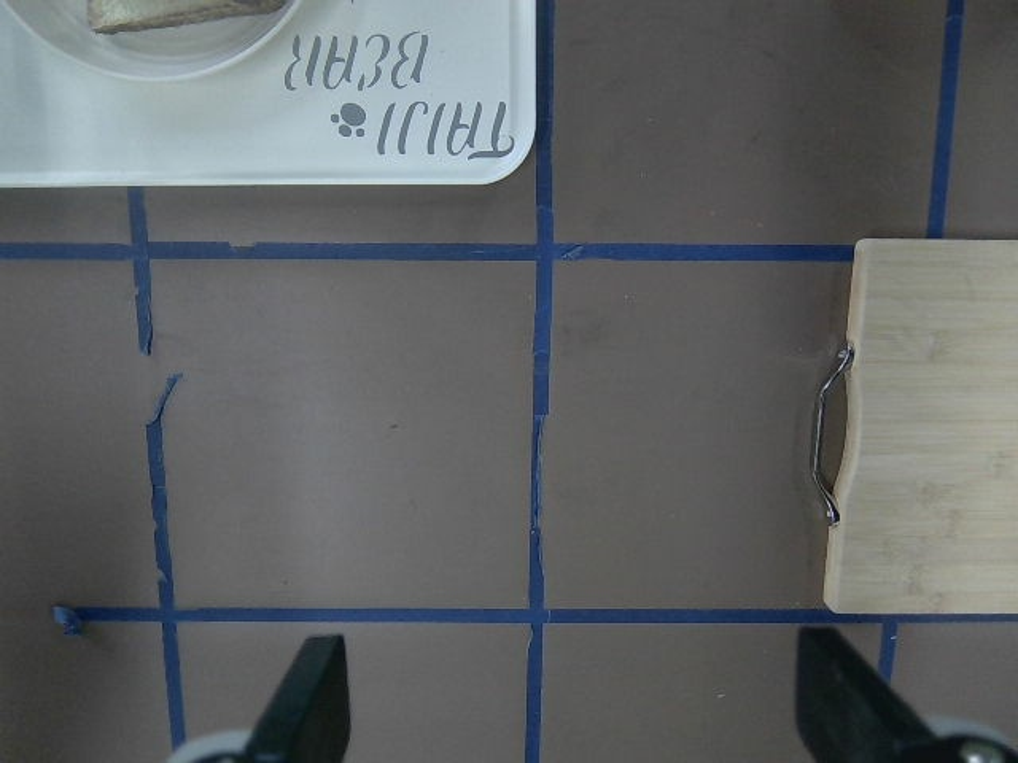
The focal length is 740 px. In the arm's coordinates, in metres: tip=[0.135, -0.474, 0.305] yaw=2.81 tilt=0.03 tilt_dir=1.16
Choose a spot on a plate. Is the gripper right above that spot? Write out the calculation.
Plate: at (188, 51)
Spot straight below the gripper: (534, 414)
Gap right in the image ≈ -0.197 m
Gap up in the image ≈ 0.219 m
Image right, in the arm's axes = (cos(yaw), sin(yaw)) = (cos(2.81), sin(2.81)) = (-0.946, 0.326)
Image up, in the arm's axes = (-sin(yaw), cos(yaw)) = (-0.326, -0.946)
Move = gap right × image right + gap up × image up = -0.197 × (-0.946, 0.326) + 0.219 × (-0.326, -0.946) = (0.115, -0.271) m
Goal = tip + move = (0.135, -0.474) + (0.115, -0.271) = (0.250, -0.745) m
Length of the move = √(0.115² + (-0.271)²) = 0.294 m
Lined up (within 0.02 m)? 0.294 ≥ 0.02, so no
